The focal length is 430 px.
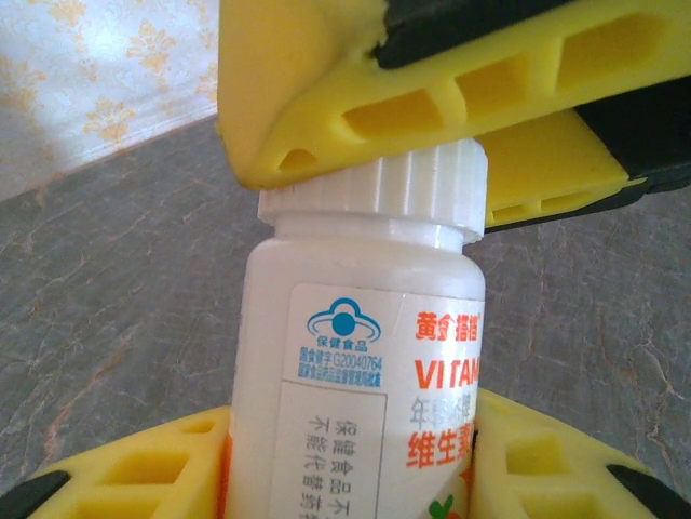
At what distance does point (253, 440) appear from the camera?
0.069 meters

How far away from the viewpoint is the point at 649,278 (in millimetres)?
384

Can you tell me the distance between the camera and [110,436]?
0.872ft

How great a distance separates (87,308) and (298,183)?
1.092ft

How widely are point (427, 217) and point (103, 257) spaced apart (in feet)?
1.249

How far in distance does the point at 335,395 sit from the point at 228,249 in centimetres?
34.1

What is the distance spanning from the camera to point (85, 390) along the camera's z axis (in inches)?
11.29

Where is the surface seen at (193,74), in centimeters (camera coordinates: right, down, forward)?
(-18.2, -23.1, 52.4)

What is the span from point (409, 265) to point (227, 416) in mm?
46

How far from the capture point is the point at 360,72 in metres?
0.042

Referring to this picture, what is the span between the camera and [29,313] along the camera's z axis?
0.330 meters

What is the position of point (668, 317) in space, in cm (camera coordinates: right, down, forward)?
(27.6, 4.8, 35.3)

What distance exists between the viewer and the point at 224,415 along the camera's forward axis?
0.267 feet

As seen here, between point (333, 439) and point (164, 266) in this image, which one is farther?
point (164, 266)

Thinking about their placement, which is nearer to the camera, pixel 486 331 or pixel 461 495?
pixel 461 495

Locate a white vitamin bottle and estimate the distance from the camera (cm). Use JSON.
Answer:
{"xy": [356, 325], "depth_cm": 6.4}

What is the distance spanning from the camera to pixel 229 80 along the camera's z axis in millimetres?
61

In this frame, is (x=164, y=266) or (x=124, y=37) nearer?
(x=164, y=266)
